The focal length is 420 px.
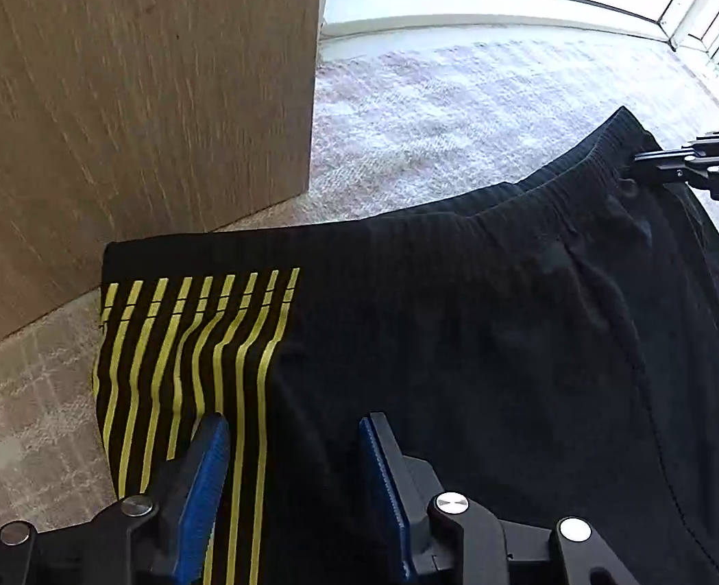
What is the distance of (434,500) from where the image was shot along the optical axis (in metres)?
0.076

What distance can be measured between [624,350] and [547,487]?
0.213 ft

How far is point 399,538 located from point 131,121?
11.4 cm

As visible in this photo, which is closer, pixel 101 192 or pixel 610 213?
pixel 101 192

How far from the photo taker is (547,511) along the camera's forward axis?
0.388 ft

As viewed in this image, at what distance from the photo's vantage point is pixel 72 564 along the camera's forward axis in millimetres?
52

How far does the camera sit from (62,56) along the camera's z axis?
0.063 m

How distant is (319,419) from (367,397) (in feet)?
0.054

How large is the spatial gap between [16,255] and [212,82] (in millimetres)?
76

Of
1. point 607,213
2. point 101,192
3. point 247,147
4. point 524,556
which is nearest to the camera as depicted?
point 524,556

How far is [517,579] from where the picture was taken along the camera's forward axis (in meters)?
0.065

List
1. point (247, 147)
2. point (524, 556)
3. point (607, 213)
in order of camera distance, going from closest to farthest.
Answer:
point (524, 556) < point (247, 147) < point (607, 213)

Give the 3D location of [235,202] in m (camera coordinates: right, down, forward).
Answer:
(-0.043, -0.032, 0.143)

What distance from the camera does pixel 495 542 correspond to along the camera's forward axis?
0.065 metres

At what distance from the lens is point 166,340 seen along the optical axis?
0.385ft

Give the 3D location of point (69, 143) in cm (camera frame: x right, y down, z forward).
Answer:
(-7.0, -3.9, 8.2)

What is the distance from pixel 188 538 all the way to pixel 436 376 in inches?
3.60

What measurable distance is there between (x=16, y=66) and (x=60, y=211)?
0.158 feet

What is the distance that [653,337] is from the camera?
0.151m

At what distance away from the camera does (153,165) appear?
0.107 metres

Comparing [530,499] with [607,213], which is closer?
[530,499]

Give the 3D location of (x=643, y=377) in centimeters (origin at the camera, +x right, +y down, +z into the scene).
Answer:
(11.8, 3.2, 14.2)

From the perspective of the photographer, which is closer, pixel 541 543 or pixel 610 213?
pixel 541 543
